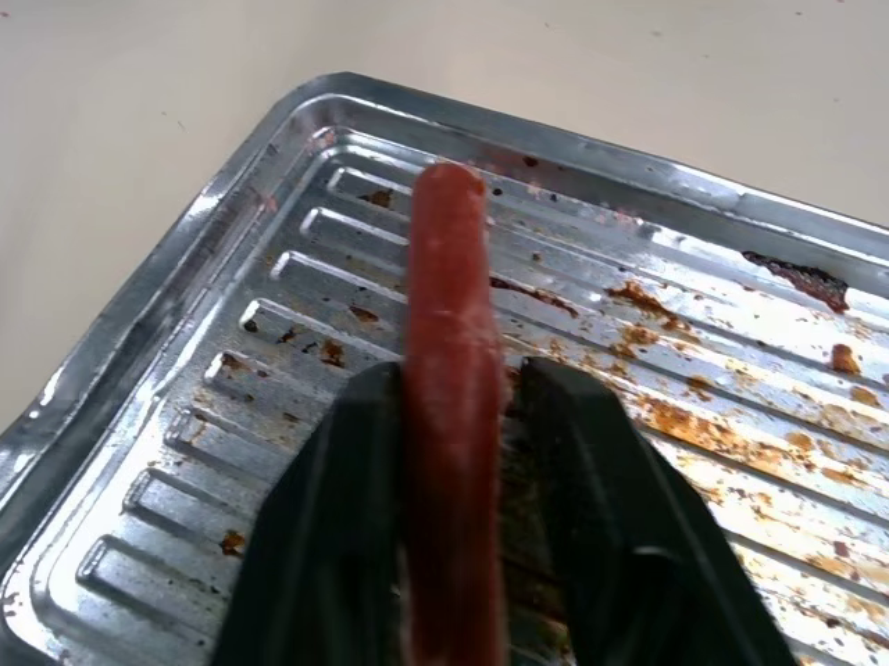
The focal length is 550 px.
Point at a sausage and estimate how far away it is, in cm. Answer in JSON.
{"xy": [454, 387], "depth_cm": 8.6}
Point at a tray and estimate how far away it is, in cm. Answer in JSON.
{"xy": [146, 454], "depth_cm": 9.7}
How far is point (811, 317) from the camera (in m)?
0.109
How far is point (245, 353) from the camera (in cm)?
10.5
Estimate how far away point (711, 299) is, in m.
0.111
